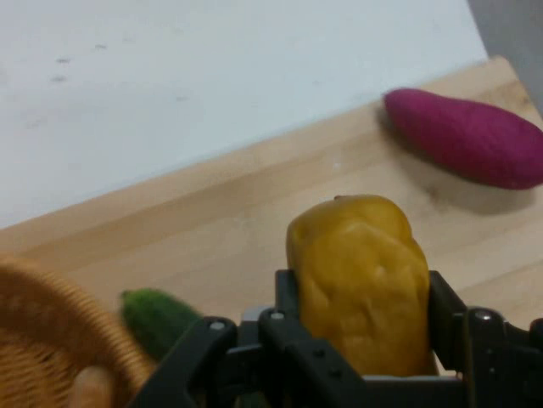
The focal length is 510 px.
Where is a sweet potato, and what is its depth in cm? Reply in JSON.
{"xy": [467, 138], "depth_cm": 31.2}
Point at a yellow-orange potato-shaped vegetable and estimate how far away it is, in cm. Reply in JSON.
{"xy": [361, 280], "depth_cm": 15.9}
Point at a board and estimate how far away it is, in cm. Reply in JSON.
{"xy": [221, 221], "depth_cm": 34.6}
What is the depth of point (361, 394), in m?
0.095
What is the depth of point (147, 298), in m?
0.299
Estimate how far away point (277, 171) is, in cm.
35.5
